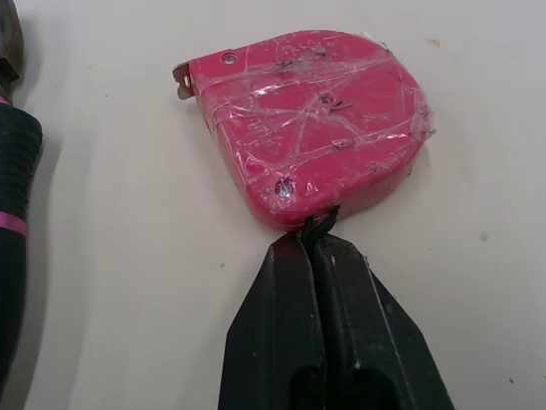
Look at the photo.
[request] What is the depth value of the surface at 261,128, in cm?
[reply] 9.8 centimetres
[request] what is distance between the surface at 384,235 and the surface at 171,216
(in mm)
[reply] 56 millimetres
